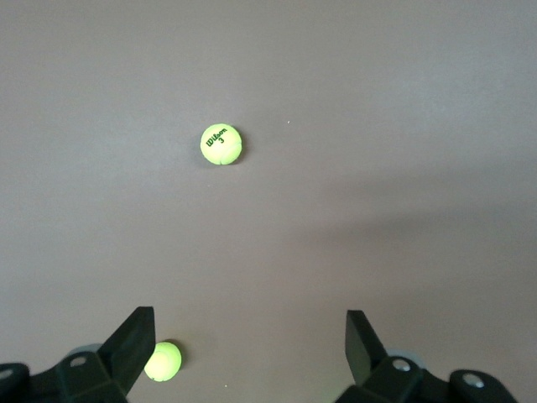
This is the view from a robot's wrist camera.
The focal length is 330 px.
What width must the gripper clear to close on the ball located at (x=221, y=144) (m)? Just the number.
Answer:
0.066
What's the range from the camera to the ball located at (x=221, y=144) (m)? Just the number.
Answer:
0.523
